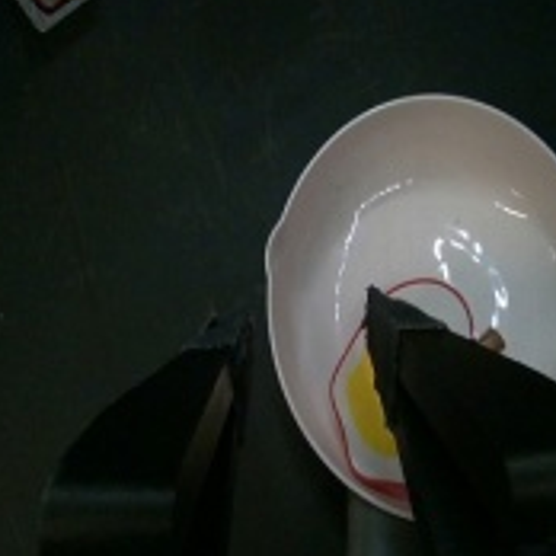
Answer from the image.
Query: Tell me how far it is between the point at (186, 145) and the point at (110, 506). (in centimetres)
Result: Around 19.2 cm.
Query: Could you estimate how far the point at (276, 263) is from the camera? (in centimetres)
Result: Its depth is about 19.9 cm.
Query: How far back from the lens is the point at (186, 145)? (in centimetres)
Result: Close to 24.8 cm.
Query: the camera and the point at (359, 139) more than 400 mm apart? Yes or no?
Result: no
